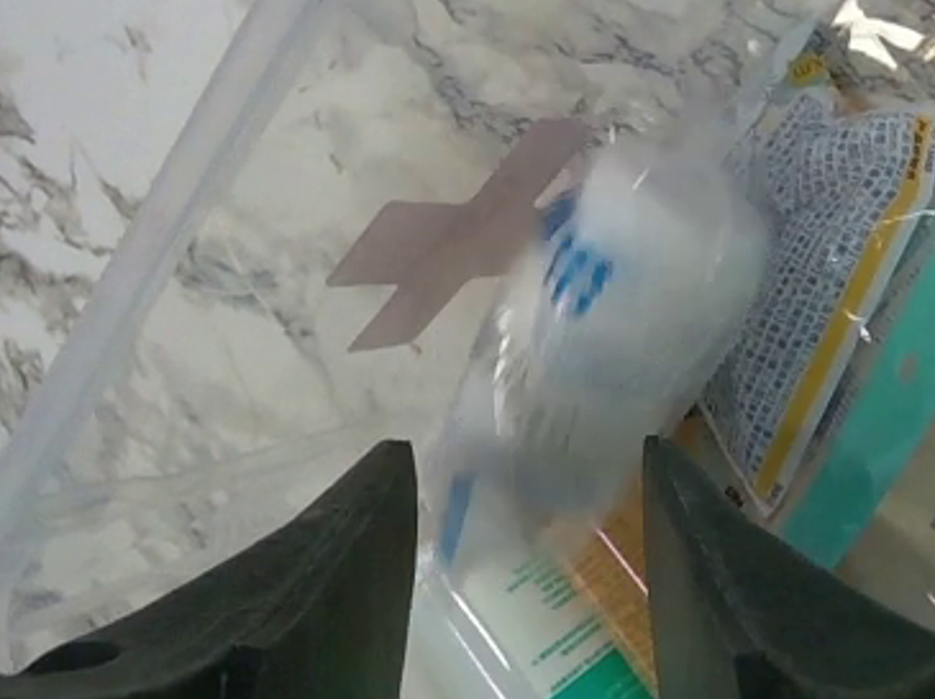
Operator: State whether the blurred roll at (613, 311) appears left or right of the gripper.
Robot: Right
Operator: The blurred roll at (613, 311): still ahead of the fingertips after they advance 0.04m in the direction they face? Answer yes or no.
Robot: No
